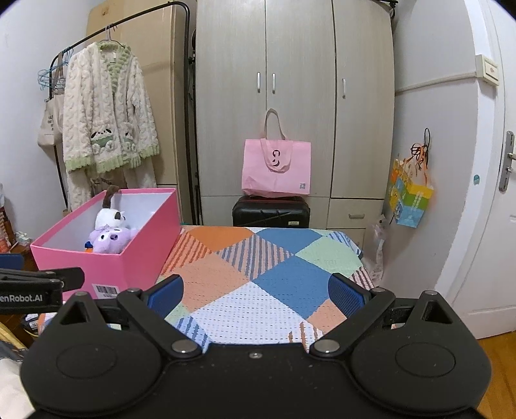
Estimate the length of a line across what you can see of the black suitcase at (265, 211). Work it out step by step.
True size ≈ 35.1 cm
Endpoints: (232, 211), (310, 212)
Apparent size = √((310 - 232)² + (212 - 211)²) = 78 px
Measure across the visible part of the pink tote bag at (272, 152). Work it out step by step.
True size ≈ 31.1 cm
Endpoints: (244, 151), (310, 155)
Apparent size = √((310 - 244)² + (155 - 151)²) = 66 px
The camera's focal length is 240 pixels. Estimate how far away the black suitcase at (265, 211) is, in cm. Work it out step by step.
Depth = focal length × true size / apparent size = 240 × 35.1 / 78 = 108.0 cm
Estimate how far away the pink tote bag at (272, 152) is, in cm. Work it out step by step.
Depth = focal length × true size / apparent size = 240 × 31.1 / 66 = 113.1 cm
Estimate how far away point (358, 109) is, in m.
1.049
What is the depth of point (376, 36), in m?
0.858
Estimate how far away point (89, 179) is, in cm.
90.6
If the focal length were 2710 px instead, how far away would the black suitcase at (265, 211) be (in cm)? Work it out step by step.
Depth = focal length × true size / apparent size = 2710 × 35.1 / 78 = 1219.5 cm
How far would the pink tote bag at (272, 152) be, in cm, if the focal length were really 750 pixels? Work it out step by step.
Depth = focal length × true size / apparent size = 750 × 31.1 / 66 = 353.4 cm
